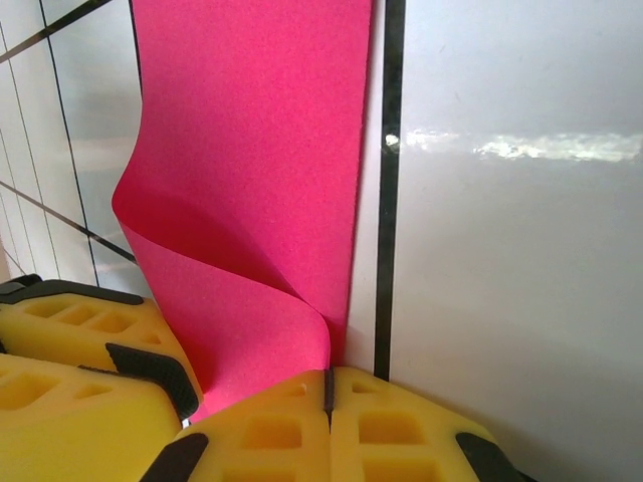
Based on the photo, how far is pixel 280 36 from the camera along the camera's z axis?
80 millimetres

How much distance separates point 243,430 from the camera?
0.220 ft

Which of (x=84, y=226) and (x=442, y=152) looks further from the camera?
(x=84, y=226)

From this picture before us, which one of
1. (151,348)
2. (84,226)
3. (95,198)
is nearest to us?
(151,348)

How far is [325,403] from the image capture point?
2.87 inches

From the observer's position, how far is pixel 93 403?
8.1cm

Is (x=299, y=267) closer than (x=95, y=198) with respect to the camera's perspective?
Yes

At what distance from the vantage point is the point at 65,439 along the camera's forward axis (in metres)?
0.078

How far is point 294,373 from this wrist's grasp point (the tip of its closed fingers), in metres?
0.011

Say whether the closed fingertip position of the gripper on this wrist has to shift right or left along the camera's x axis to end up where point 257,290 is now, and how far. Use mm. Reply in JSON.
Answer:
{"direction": "left", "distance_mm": 18}

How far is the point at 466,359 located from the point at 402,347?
0.53 inches

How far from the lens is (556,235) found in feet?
0.179

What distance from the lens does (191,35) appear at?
10.1cm

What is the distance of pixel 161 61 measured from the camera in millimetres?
114

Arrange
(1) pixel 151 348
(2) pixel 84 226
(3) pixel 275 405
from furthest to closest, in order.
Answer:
(2) pixel 84 226, (1) pixel 151 348, (3) pixel 275 405

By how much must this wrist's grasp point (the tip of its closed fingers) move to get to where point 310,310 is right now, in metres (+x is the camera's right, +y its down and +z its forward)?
(-0.004, -0.019, -0.001)

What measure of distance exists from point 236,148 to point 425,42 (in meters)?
0.052

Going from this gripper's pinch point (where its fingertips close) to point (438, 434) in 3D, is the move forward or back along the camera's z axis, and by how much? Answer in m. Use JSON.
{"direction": "back", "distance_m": 0.031}

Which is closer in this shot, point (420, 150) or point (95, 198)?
point (420, 150)

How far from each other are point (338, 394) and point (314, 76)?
0.061m

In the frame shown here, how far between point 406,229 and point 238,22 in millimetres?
60

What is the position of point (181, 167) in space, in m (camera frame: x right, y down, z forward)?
(-0.041, -0.023, 0.117)

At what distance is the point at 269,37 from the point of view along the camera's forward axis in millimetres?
82

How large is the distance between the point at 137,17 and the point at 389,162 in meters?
0.102

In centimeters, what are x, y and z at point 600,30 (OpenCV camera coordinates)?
(3.3, -2.5, 4.6)

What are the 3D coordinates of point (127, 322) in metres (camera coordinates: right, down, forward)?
(-0.057, 0.023, 0.117)
